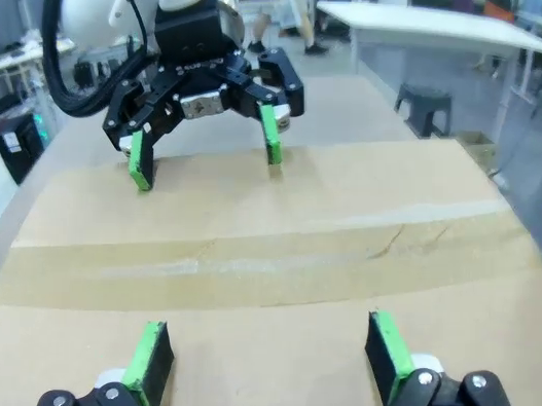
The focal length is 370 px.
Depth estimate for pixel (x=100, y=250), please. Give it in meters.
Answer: Approximately 0.186 m.
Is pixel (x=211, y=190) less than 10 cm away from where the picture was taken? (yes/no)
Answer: No.
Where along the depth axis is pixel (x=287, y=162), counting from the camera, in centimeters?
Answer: Approximately 24.7 cm.
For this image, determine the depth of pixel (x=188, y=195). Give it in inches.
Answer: Approximately 8.8 in.
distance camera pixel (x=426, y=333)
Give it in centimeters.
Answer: Approximately 14.4 cm.
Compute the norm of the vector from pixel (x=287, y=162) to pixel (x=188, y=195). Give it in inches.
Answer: Approximately 2.7 in.
